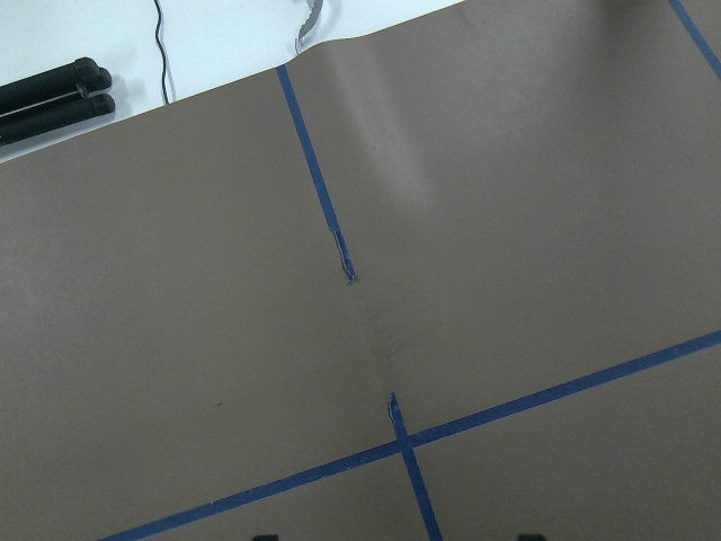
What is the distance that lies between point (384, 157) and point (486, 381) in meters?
0.233

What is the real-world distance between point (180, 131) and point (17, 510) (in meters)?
0.385

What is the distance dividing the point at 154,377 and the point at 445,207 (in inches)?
12.13

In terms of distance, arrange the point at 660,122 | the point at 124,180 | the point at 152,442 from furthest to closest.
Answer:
1. the point at 124,180
2. the point at 660,122
3. the point at 152,442

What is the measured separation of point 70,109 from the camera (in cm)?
66.6

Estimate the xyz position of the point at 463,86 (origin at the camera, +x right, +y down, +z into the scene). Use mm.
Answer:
(103, -188, 527)

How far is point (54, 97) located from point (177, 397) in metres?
0.453

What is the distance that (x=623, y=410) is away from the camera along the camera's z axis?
0.420 metres

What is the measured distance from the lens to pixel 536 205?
481mm

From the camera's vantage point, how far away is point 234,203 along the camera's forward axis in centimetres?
51.8

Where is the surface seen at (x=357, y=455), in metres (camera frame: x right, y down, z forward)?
(-0.003, 0.151, 0.434)

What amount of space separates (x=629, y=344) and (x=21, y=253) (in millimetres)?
578

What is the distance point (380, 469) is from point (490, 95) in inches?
14.47

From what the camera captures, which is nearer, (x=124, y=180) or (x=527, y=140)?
(x=527, y=140)

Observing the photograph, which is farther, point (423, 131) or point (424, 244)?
point (423, 131)

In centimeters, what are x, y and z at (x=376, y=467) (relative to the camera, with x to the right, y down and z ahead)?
(1.3, 15.9, 43.0)

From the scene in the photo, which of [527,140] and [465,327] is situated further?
[527,140]

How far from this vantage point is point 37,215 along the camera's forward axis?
539 millimetres

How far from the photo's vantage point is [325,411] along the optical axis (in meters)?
0.448

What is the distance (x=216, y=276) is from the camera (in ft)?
1.631

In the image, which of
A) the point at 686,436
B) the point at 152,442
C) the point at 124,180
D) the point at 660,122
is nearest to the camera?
the point at 686,436

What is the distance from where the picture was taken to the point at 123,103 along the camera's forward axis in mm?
685

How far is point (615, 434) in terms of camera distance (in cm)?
41.6
